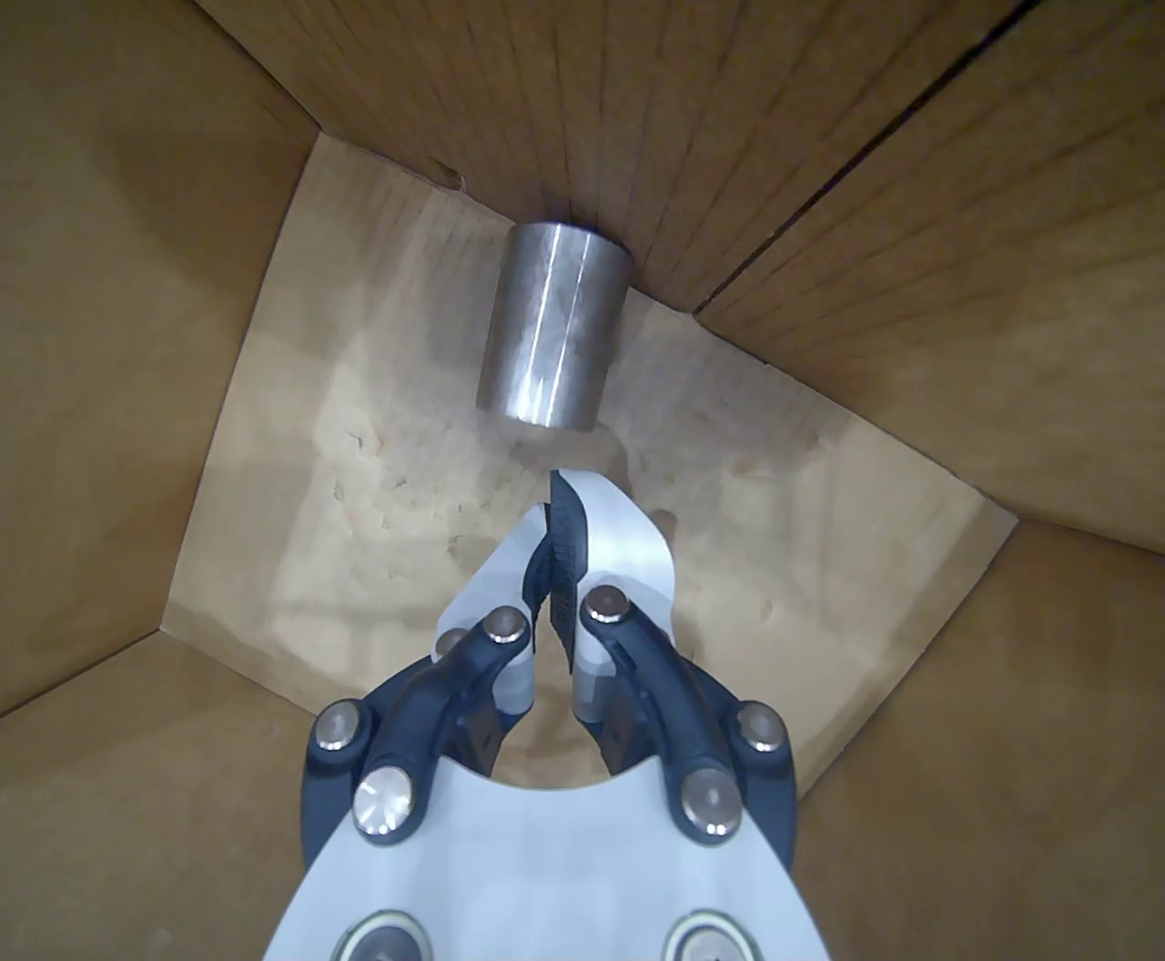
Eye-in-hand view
Width-wise, the shiny metal cylinder comes in at 1.4 inches.
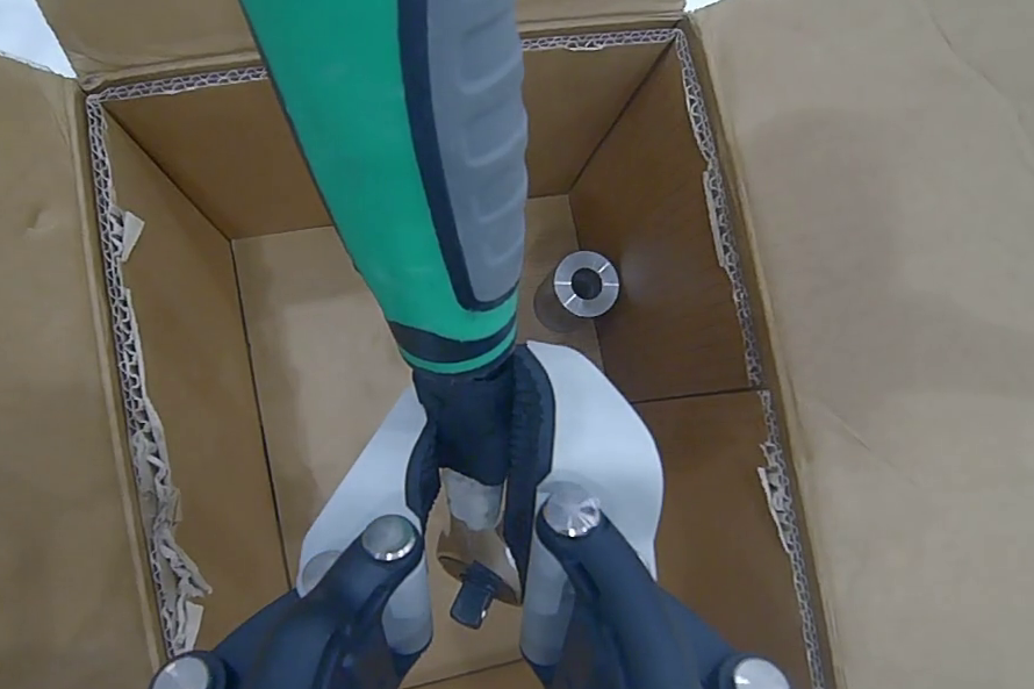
Width-wise, the small metal cylinder comes in at 1.4 inches.
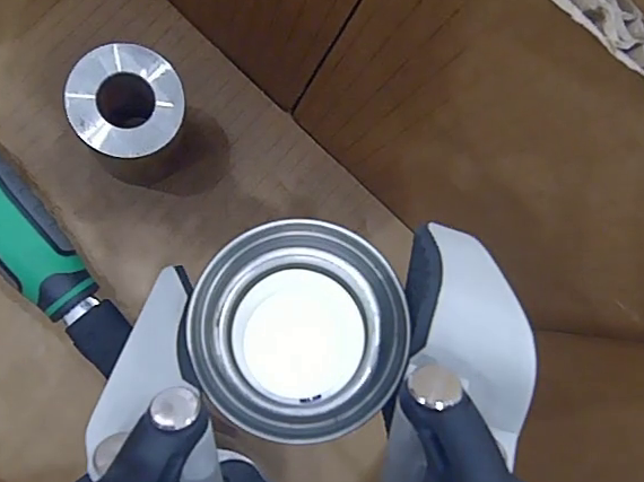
Width-wise, the round metal tin comes in at 1.5 inches.
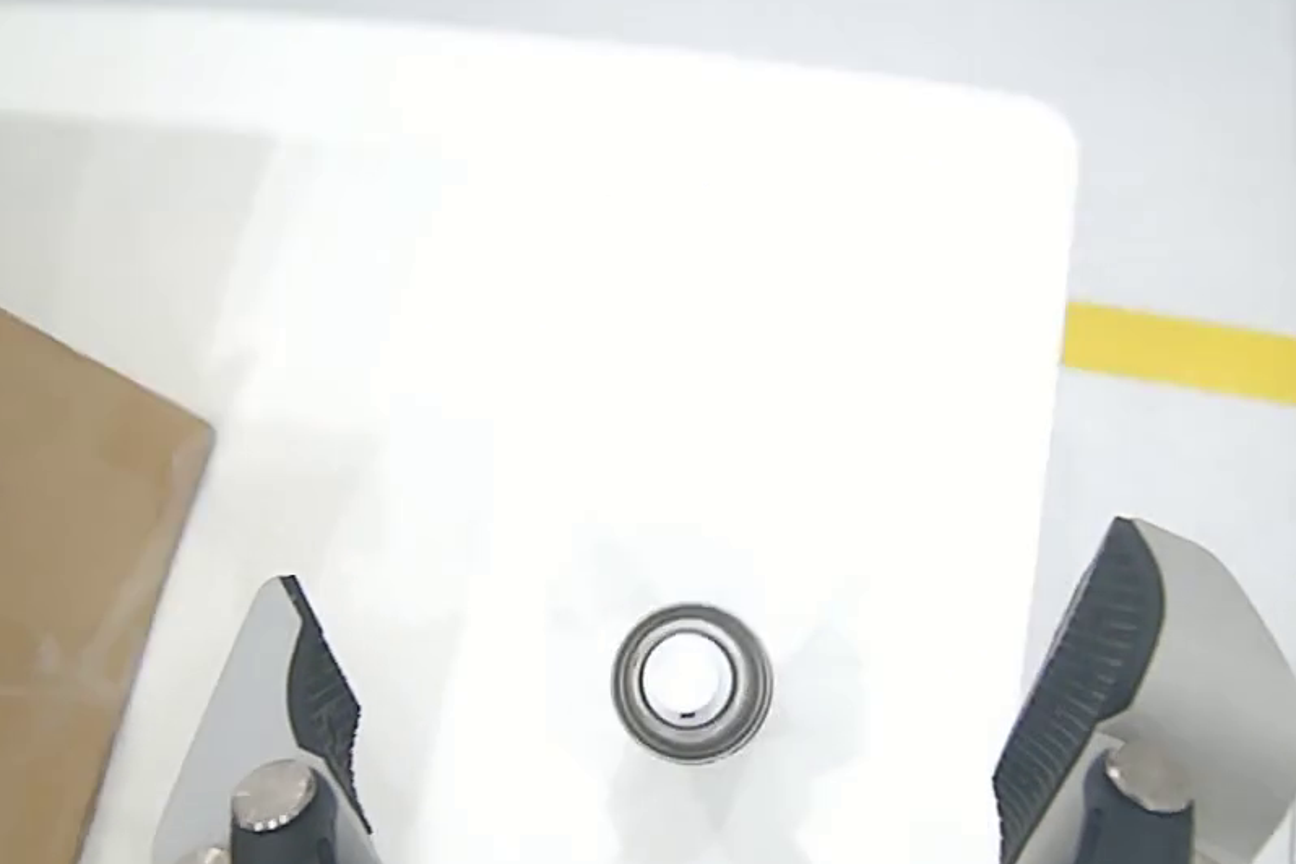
Width-wise, the small cylindrical metal socket comes in at 1.7 inches.
